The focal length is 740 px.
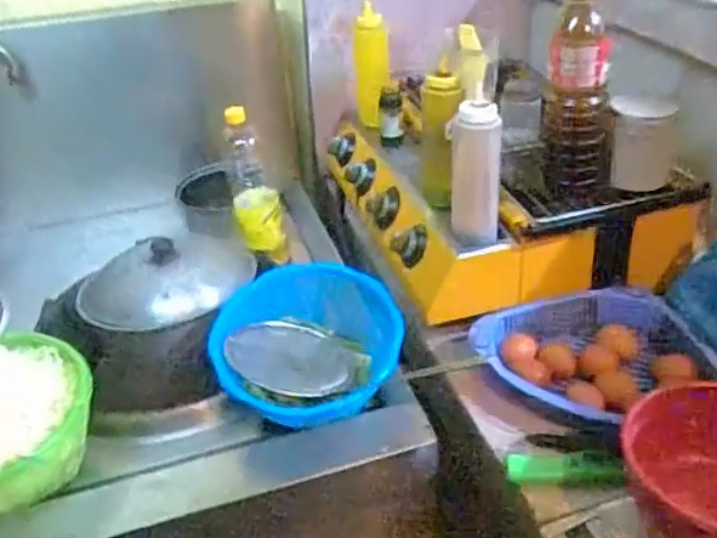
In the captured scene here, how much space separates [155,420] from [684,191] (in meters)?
0.733

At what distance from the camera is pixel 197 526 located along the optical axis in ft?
3.083

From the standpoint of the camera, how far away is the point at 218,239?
4.348 ft

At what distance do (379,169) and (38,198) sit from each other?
636mm

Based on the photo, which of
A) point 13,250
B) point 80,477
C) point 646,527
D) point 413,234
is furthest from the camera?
point 13,250

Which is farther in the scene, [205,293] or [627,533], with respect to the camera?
[205,293]

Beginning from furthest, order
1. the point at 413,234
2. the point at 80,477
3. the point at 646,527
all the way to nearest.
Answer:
the point at 413,234 → the point at 80,477 → the point at 646,527

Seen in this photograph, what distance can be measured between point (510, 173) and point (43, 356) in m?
0.665

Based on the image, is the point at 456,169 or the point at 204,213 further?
the point at 204,213

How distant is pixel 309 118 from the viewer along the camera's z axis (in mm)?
1368

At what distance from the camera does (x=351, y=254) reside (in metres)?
1.257

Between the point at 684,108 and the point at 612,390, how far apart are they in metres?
0.421

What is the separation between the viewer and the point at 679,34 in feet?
3.098

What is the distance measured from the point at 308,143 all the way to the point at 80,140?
39.4 centimetres

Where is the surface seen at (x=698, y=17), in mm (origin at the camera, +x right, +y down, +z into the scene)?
(436, -323, 919)

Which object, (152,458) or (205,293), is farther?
(205,293)

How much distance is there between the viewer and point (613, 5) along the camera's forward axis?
3.227 ft

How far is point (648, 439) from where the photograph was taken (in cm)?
68.2

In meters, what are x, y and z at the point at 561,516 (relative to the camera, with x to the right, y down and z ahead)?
(0.201, 0.245, 0.717)

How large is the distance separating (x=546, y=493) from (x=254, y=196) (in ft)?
2.159

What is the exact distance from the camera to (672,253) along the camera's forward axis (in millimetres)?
969

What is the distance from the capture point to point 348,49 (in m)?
1.272

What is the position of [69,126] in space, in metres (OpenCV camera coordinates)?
(-0.486, -0.240, 1.280)
